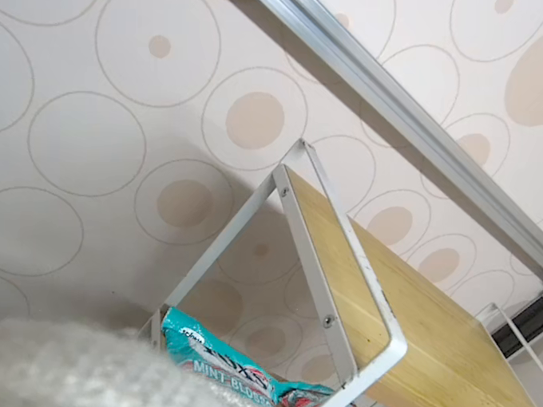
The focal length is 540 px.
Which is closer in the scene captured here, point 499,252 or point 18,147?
point 18,147

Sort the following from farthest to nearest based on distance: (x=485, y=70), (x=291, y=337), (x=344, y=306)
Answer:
(x=291, y=337), (x=485, y=70), (x=344, y=306)

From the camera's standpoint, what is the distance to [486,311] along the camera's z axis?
2.645 feet

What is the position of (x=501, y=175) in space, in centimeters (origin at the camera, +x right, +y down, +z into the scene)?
(26.9, -2.8, 64.5)

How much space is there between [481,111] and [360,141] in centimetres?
13.3

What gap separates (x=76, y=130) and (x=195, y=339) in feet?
0.688

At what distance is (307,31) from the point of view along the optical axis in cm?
45.2

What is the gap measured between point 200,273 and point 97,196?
0.145 m

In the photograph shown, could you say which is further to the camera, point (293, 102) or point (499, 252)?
point (499, 252)

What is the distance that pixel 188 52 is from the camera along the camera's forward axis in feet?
1.567

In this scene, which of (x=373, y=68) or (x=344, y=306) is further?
(x=373, y=68)

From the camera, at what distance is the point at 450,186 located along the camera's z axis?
64.1 centimetres

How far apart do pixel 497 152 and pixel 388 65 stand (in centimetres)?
18.6

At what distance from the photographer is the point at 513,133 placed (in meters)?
0.613

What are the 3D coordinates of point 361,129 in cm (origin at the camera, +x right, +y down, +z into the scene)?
(9.2, -6.8, 56.7)

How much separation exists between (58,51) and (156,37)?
0.081 metres

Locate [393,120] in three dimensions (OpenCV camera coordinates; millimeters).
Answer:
(115, -71, 523)

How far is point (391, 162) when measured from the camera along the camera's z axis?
60.1 cm

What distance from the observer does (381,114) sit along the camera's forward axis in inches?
20.24

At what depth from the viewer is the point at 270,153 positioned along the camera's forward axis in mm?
556

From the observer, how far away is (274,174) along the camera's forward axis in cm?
42.3

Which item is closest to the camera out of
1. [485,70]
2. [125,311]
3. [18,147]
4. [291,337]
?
[18,147]

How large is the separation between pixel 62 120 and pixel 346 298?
313 millimetres
